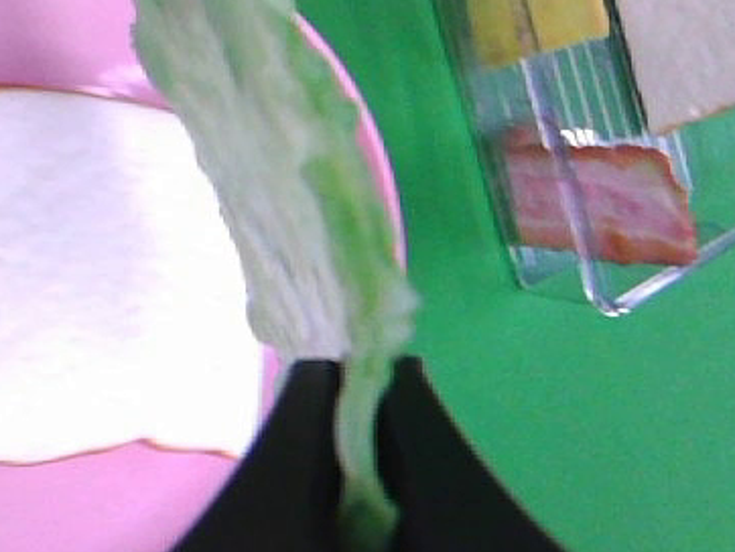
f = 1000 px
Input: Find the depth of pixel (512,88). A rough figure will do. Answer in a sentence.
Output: The camera depth at pixel (512,88) is 37 cm.
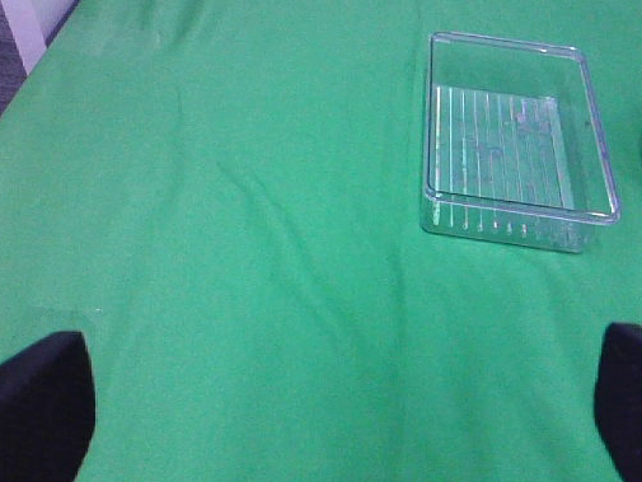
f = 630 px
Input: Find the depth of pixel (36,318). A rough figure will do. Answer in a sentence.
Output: The camera depth at pixel (36,318) is 40 cm.
